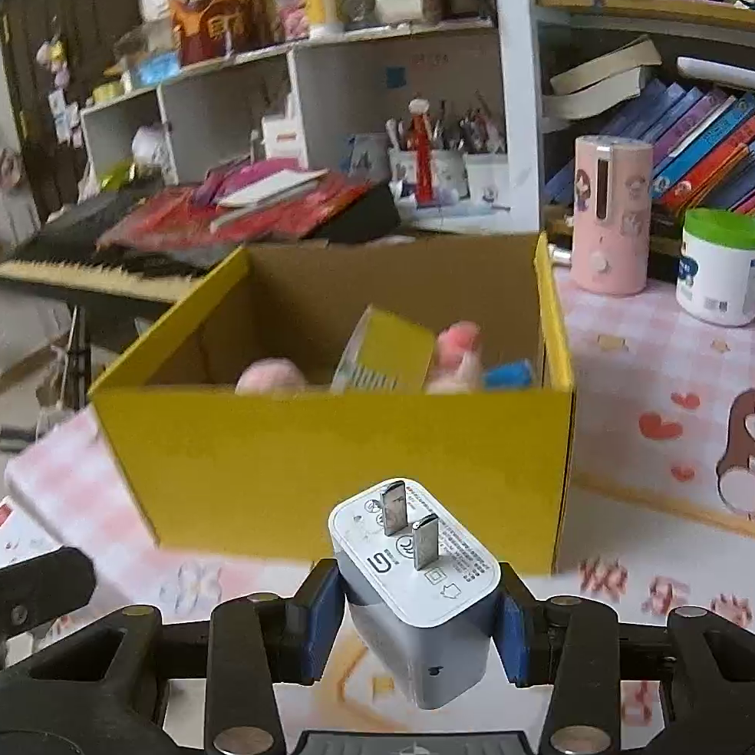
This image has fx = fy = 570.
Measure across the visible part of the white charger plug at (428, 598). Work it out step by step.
Actual size ~ 5.2 cm
Endpoints: (350, 497), (484, 671)
Size in the image = sqrt((484 - 350)**2 + (671 - 497)**2) = 220 px
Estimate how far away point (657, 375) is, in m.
0.44
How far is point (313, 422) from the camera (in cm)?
25.0
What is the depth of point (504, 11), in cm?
50.9
